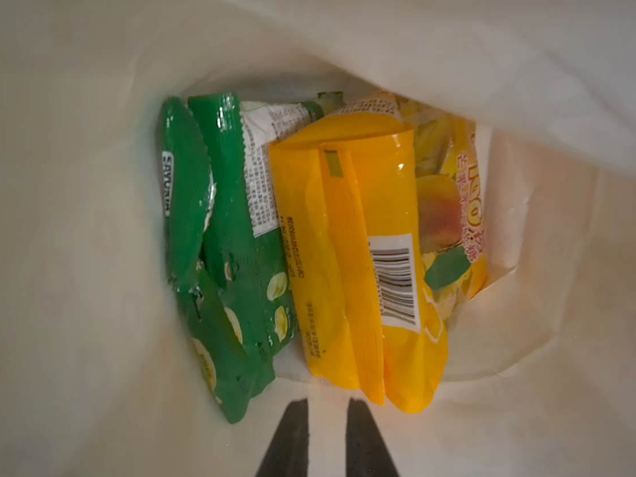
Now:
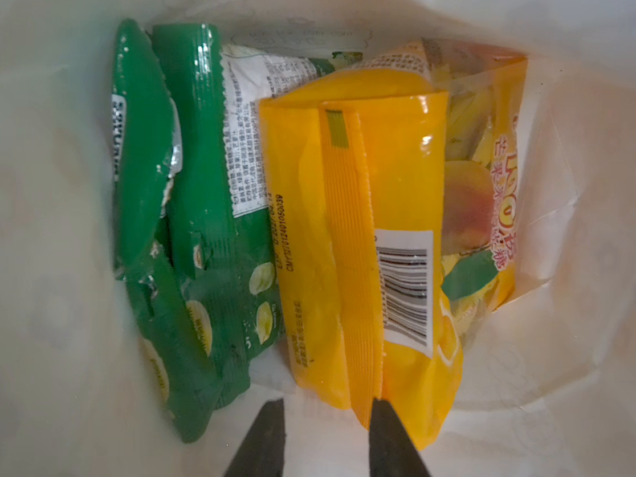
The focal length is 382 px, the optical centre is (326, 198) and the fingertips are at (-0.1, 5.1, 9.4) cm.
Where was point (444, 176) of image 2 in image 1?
[416, 192]
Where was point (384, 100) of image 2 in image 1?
[367, 139]
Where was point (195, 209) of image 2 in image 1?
[224, 233]
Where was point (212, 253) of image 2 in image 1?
[238, 267]
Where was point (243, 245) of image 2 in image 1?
[262, 259]
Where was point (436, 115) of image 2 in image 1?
[406, 148]
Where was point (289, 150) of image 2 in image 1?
[296, 182]
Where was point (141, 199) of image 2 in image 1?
[187, 228]
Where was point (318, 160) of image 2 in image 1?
[320, 188]
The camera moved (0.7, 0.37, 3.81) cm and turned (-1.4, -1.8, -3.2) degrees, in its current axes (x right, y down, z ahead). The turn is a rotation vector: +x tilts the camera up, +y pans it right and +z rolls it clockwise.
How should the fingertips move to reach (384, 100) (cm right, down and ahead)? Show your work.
Same point in image 1: (367, 139)
Lens distortion: small
With the camera's turn undone = (367, 139) rotated by (1.4, 1.8, 3.2) degrees = (383, 132)
Shift in y = 132 − 100 = 32 px
Pixels from centre = 132 − 198 = -66 px
Depth = (focal length × move down − pixels from centre × move ahead) / shift = (382 × 0.37 − (-66) × 3.81) / 32 = (141.34 − (-251.46)) / 32 = 392.8 / 32 = 12.3 cm
Right of the camera ≈ 1.9 cm
Down from the camera ≈ -2.9 cm
From the fingertips = (right, down, depth) − fingertips = (1.9, -2.9, 12.3) − (-0.1, 5.1, 9.4) = (2.0, -8.0, 2.9) cm
Between the fingers? no
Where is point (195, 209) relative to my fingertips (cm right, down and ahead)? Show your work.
Same point in image 1: (224, 233)
Lens distortion: small
With the camera's turn undone = (224, 233) rotated by (1.4, 1.8, 3.2) degrees = (235, 218)
Shift in x = 235 − 195 = 40 px
Pixels from centre = 235 − 326 = -91 px
Depth = (focal length × move right − pixels from centre × move ahead) / shift = (382 × 0.7 − (-91) × 3.81) / 40 = (267.4 − (-346.71)) / 40 = 614.11 / 40 = 15.4 cm
Right of the camera = (x − centre x) × depth / focal length = (195 − 326) × 15.4 / 382 = -5.3 cm
Down from the camera = (y − centre y) × depth / focal length = (209 − 198) × 15.4 / 382 = 0.4 cm
From the fingertips = (right, down, depth) − fingertips = (-5.3, 0.4, 15.4) − (-0.1, 5.1, 9.4) = (-5.2, -4.7, 6.0) cm
Between the fingers? no
